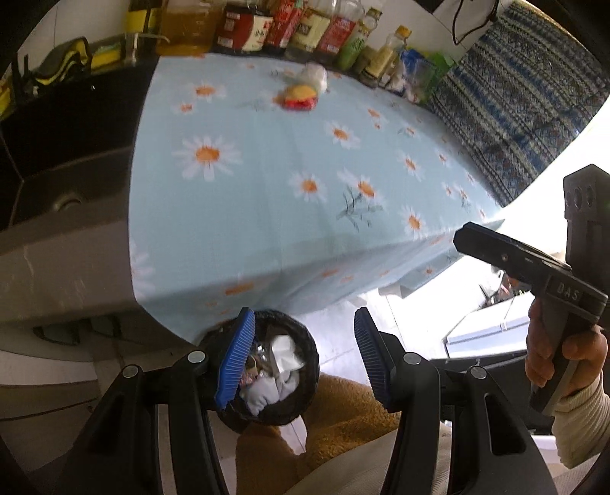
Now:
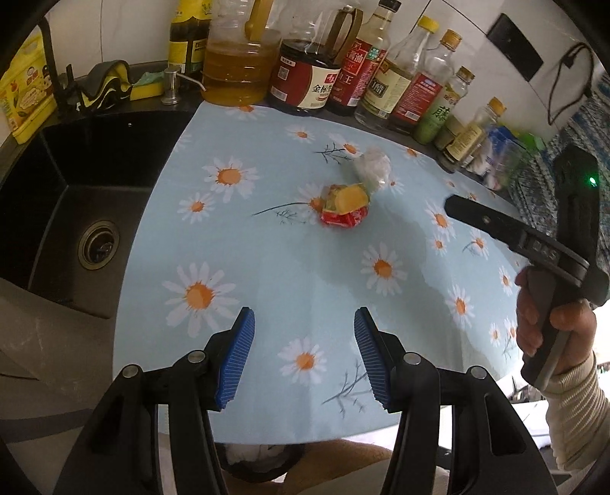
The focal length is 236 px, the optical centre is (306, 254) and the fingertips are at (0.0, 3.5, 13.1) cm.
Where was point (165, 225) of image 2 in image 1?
[162, 121]
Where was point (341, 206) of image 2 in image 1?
[298, 95]
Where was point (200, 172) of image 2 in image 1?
[181, 90]
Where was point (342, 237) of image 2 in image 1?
[305, 116]
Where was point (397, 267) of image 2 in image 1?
[351, 134]
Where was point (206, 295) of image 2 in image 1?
[213, 153]
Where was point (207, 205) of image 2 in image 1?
[195, 106]
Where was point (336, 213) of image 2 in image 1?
[296, 100]
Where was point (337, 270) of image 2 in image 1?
[308, 133]
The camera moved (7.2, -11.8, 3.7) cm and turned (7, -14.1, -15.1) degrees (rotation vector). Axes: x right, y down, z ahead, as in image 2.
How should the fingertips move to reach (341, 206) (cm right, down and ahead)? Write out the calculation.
In image 1: (298, 95)
Lens distortion: too large to triangulate
Depth by eye ~ 24.1 cm
Right of the camera ~ 3.7 cm
Down from the camera ~ -5.0 cm
Offset = (right, down, depth) - fingertips = (3.7, -5.0, 24.1) - (0.0, 3.5, 13.1) = (3.7, -8.5, 11.0) cm
Would the fingertips close on that exact spot? no
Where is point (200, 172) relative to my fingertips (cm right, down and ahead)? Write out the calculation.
In image 1: (181, 90)
Lens distortion: too large to triangulate
Depth by eye ~ 23.2 cm
Right of the camera ~ -11.7 cm
Down from the camera ~ -9.1 cm
Offset = (right, down, depth) - fingertips = (-11.7, -9.1, 23.2) - (0.0, 3.5, 13.1) = (-11.7, -12.6, 10.1) cm
Would the fingertips close on that exact spot? no
